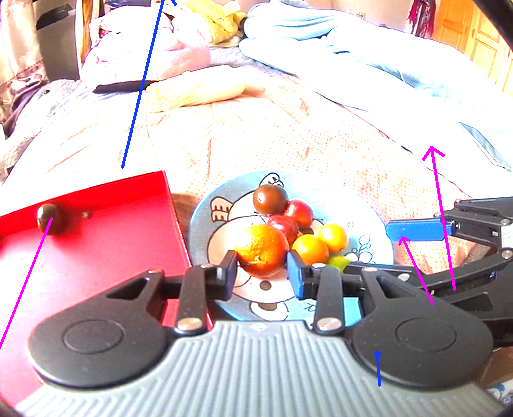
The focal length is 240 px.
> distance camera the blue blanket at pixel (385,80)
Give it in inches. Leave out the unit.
16.9
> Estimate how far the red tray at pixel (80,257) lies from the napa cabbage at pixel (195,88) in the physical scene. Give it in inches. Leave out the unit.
14.8
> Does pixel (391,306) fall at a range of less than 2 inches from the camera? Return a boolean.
False
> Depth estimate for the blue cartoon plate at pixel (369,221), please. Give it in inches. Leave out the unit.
9.9
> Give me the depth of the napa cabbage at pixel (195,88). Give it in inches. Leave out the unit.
17.1
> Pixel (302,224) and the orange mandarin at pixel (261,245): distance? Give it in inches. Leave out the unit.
4.2
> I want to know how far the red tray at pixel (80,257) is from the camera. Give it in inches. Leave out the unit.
7.6
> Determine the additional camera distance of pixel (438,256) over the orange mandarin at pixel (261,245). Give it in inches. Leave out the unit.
2.9
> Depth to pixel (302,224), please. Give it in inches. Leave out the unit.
9.8
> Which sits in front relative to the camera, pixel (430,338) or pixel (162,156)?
pixel (430,338)
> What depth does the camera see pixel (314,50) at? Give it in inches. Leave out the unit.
20.9
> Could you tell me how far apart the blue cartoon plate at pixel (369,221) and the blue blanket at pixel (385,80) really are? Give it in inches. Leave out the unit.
14.6
